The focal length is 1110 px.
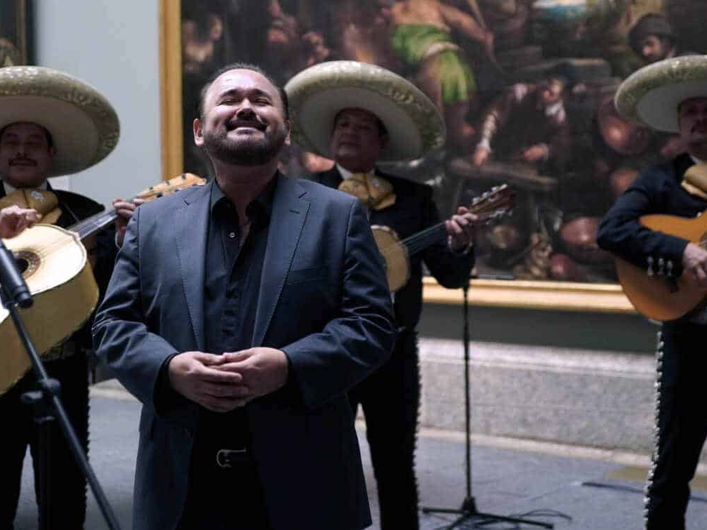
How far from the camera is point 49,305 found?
3.56 m

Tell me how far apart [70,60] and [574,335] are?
188 inches

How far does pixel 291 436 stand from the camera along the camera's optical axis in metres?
2.47

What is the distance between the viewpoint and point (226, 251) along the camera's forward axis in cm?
260

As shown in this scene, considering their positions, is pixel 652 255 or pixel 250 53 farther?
pixel 250 53

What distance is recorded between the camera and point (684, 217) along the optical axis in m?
4.24

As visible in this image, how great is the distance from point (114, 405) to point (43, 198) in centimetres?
442

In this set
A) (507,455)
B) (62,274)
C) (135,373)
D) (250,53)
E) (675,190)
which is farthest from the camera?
(250,53)

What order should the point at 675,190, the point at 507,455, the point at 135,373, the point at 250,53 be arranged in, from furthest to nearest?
the point at 250,53 → the point at 507,455 → the point at 675,190 → the point at 135,373

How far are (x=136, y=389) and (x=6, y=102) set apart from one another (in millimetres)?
1985

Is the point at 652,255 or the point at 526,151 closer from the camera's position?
the point at 652,255

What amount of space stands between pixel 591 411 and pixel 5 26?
5750 mm

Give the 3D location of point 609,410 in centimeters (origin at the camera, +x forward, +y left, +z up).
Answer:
(636, -146, -83)

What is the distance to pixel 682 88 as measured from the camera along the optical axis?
14.3 feet

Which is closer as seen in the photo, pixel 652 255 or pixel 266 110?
pixel 266 110

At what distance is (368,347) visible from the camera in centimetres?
250

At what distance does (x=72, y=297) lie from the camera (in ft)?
11.9

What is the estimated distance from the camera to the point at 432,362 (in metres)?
7.07

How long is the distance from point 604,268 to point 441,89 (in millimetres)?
1560

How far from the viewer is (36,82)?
399 cm

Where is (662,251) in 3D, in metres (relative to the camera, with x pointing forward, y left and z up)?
(4.15, -1.14, 0.05)

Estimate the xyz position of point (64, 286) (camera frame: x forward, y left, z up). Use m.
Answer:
(3.57, 0.93, -0.07)

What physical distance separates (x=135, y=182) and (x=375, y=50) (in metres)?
2.35
